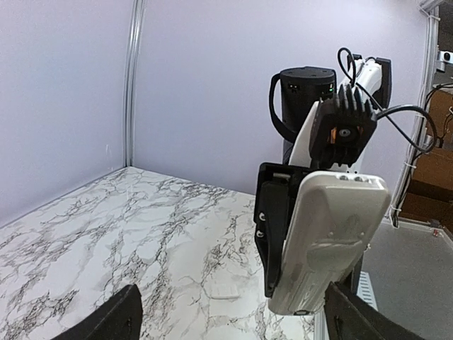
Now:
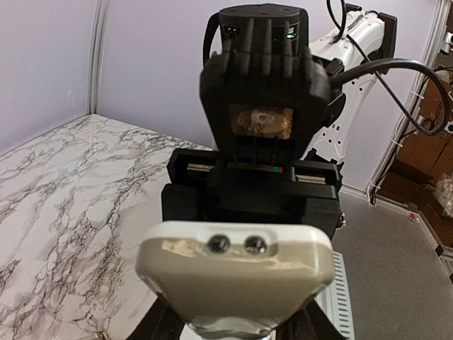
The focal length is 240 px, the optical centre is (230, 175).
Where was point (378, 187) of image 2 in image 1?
[399, 209]
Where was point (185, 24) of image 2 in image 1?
[207, 81]
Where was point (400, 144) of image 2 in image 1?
[413, 166]
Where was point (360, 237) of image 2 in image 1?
[385, 257]
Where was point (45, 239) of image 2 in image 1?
[101, 273]
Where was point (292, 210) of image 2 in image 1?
moved
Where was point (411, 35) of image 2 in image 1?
[408, 62]
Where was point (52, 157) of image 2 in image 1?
[98, 205]
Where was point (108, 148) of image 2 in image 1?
[149, 196]
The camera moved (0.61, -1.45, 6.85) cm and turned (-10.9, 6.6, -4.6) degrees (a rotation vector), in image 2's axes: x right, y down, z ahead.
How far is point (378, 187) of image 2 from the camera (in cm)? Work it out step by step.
In image 1: (399, 209)
Lens distortion: too large to triangulate
Estimated depth ≈ 66.2 cm
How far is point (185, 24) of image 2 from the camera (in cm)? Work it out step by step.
In image 1: (207, 81)
Lens distortion: too large to triangulate
Estimated depth ≈ 60.1 cm
